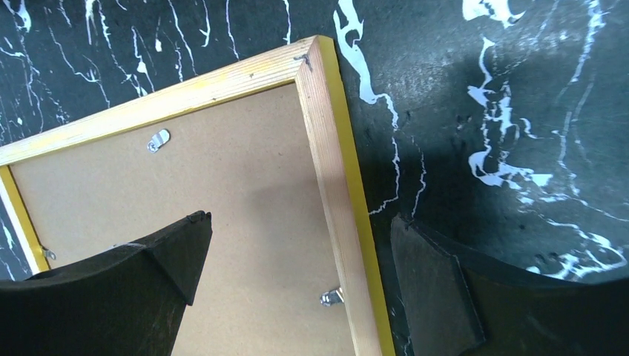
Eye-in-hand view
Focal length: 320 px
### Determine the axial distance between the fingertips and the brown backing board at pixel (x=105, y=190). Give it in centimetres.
approximately 6.9 cm

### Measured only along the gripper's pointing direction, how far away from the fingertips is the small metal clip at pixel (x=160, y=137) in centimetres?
approximately 7.1 cm

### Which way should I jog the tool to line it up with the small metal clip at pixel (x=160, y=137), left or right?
left

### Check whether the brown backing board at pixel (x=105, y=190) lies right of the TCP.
no

